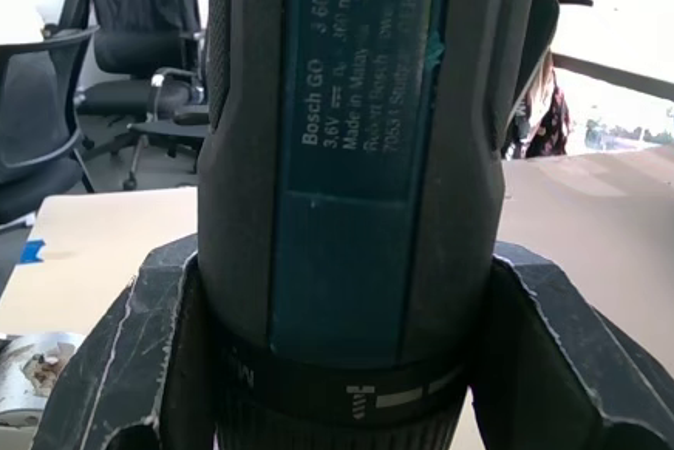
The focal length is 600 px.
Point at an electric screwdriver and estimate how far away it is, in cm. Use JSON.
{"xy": [370, 3], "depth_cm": 5.8}
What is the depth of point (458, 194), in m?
0.064
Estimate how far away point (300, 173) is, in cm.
6.3
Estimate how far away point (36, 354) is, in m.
0.253
